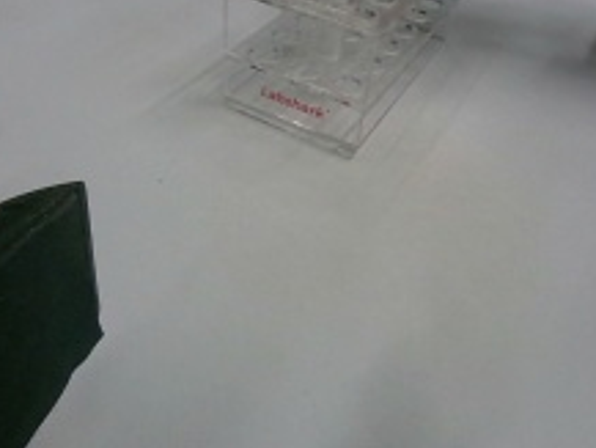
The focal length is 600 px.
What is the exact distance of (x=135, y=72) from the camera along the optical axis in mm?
341

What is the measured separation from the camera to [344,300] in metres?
0.244

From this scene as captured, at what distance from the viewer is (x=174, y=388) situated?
213 mm

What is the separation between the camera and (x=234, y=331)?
0.757 feet

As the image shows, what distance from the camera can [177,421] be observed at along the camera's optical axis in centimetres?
20.5

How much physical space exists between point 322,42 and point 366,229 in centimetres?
9.2

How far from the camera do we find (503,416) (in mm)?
215

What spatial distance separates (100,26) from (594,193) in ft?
1.009

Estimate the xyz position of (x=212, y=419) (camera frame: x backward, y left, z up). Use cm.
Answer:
(-20.6, 2.8, -6.5)

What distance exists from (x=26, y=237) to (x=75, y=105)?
263mm

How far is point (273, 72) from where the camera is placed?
1.003 feet

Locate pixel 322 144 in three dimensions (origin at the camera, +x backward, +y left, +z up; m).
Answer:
(-0.310, -0.013, 0.042)

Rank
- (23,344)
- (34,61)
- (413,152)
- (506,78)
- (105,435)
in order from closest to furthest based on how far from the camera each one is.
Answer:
(23,344), (105,435), (413,152), (34,61), (506,78)

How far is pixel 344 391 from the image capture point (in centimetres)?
21.7

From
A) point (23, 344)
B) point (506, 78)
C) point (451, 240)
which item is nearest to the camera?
point (23, 344)

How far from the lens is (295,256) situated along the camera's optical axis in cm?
25.8

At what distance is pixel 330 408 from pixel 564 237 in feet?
0.477

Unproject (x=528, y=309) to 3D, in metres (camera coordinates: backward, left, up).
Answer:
(-0.249, -0.097, -0.036)

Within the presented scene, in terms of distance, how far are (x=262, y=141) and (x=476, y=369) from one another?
0.154 m

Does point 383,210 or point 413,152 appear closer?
point 383,210

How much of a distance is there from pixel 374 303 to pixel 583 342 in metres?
0.086

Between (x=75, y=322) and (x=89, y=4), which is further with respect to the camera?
(x=89, y=4)

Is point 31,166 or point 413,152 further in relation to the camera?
point 413,152
